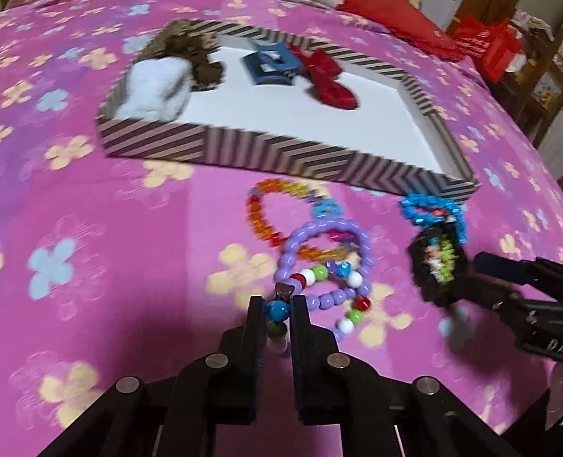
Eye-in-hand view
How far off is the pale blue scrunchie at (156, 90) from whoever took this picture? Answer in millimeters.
180
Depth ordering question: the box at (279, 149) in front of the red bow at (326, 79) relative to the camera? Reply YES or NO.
YES
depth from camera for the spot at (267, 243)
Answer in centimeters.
18.3
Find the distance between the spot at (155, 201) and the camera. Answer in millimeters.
178
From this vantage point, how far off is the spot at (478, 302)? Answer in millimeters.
157
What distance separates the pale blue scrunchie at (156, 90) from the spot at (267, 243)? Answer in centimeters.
13.7
